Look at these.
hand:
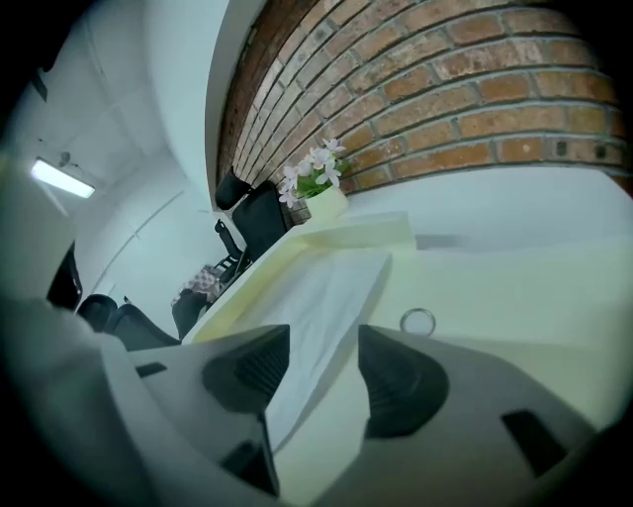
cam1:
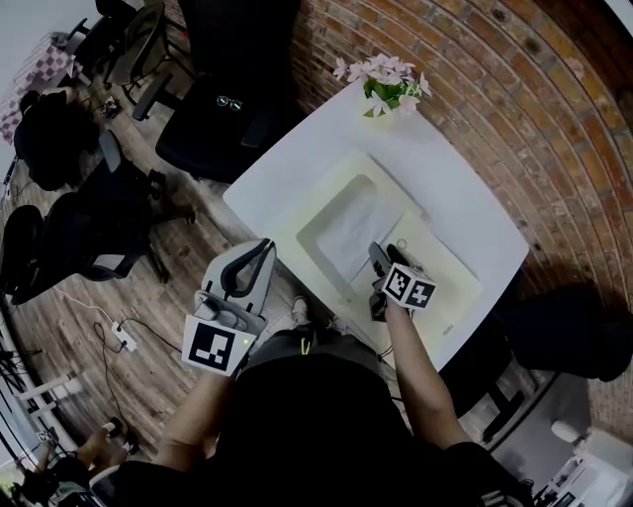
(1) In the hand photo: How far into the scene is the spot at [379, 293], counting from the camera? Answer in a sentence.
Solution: The distance between the lens and the spot at [379, 293] is 149 mm.
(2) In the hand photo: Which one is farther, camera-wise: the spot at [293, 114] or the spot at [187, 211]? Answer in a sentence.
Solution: Of the pair the spot at [293, 114] and the spot at [187, 211], the one farther out is the spot at [187, 211].
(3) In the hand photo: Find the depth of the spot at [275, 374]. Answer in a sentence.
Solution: Looking through the camera, the spot at [275, 374] is about 76 mm away.
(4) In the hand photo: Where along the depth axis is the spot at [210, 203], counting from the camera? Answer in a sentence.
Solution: Relative to the camera, the spot at [210, 203] sits at a depth of 1964 mm.
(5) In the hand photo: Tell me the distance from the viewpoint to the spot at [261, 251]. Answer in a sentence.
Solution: The z-distance from the camera to the spot at [261, 251] is 1015 mm.
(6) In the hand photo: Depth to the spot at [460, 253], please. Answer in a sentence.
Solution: The camera is separated from the spot at [460, 253] by 127 mm.
